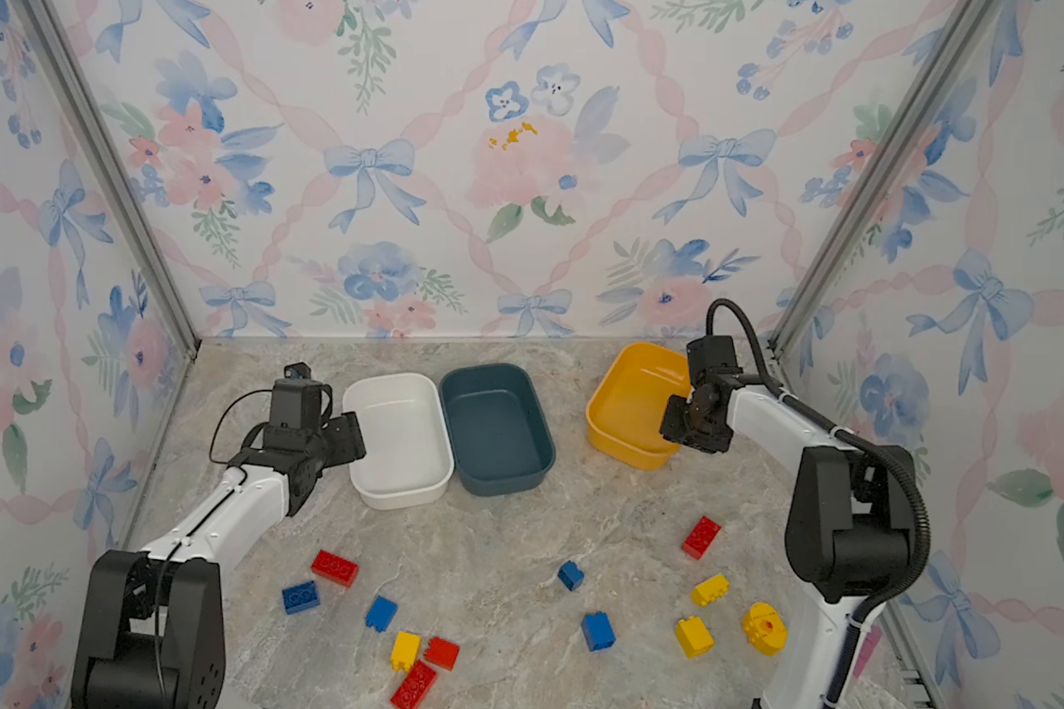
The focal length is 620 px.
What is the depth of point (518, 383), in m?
1.09
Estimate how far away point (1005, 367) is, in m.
0.77
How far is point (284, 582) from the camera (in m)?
0.92
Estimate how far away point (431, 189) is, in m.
1.02
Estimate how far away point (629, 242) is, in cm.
110.2
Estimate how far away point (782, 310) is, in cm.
121.2
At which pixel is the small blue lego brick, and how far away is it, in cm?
(571, 576), 89.6 cm
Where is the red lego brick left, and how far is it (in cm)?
(334, 566), 91.1 cm
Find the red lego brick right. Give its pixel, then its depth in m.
(700, 540), 0.943 m
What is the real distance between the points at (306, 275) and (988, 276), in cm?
102.0
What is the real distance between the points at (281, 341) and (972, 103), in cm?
115.1
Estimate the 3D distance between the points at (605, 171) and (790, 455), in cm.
56.8
